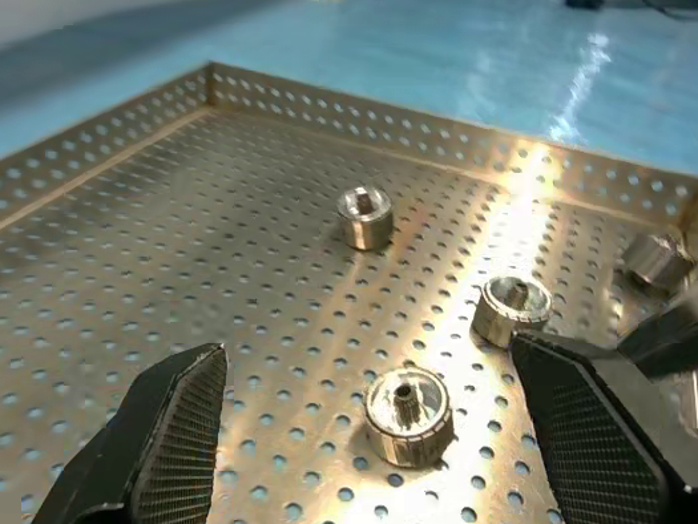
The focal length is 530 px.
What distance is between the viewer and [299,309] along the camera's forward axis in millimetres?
273

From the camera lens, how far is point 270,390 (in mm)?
229

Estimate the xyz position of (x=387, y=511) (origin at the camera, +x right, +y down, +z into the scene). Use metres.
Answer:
(0.014, 0.092, 0.191)

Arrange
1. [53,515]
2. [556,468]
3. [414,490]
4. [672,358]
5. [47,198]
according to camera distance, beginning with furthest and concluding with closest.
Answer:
[47,198]
[414,490]
[672,358]
[556,468]
[53,515]

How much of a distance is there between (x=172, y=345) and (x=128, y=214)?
11.9 cm

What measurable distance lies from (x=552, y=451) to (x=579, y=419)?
14 mm

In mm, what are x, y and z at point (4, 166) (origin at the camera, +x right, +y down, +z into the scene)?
(-206, -57, 302)

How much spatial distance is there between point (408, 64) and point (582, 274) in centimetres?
35.5

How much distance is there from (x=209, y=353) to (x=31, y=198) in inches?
11.17

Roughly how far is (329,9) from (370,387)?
2.224ft

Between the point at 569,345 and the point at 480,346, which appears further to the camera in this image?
the point at 480,346

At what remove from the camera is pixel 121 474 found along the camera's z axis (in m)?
0.062

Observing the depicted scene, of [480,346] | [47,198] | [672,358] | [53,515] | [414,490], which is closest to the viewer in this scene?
[53,515]

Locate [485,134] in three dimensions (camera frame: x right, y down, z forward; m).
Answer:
(0.097, -0.091, 0.383)

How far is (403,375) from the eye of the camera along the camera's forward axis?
221mm

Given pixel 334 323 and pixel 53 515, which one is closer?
pixel 53 515

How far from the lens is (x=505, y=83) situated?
0.547m

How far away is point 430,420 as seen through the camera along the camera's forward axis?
204 millimetres

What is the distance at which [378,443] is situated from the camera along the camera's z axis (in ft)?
0.673

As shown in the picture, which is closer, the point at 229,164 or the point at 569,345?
the point at 569,345

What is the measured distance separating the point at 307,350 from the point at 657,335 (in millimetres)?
146

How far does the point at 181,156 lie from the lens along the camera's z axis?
387 mm

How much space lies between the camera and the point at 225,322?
260 mm
